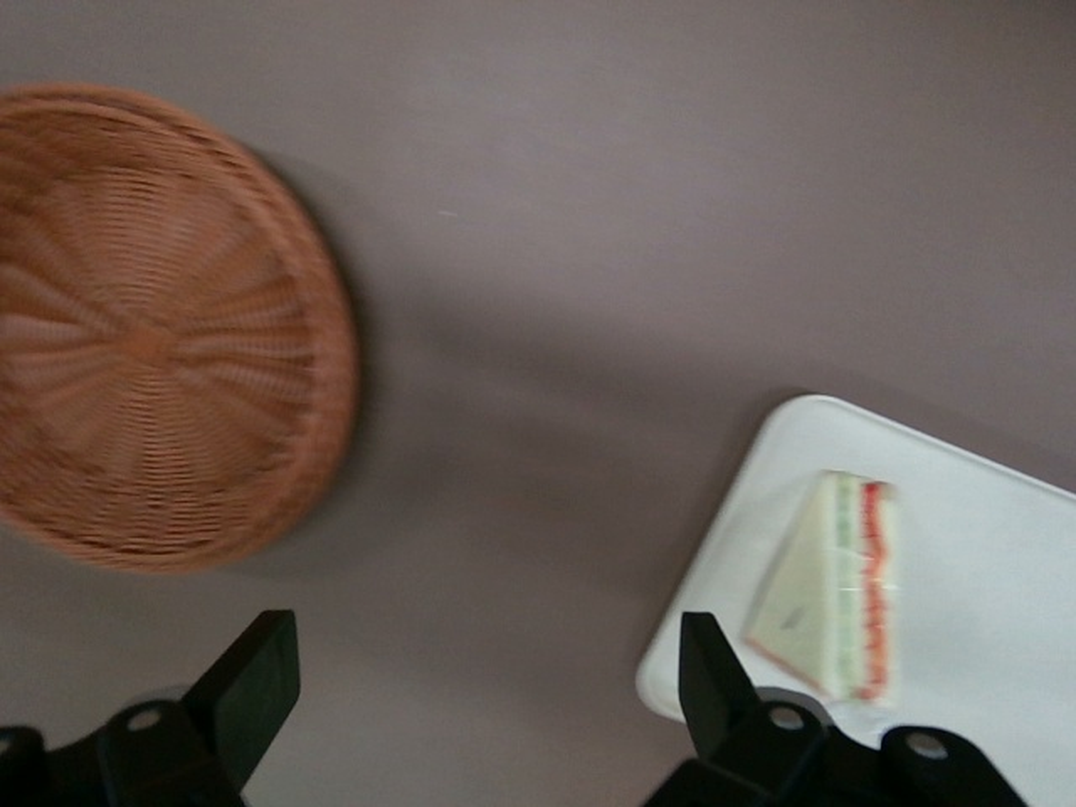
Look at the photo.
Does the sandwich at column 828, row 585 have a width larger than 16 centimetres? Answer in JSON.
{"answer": false}
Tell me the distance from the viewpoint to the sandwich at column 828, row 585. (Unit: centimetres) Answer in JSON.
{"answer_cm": 40.2}
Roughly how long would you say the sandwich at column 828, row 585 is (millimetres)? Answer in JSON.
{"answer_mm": 139}
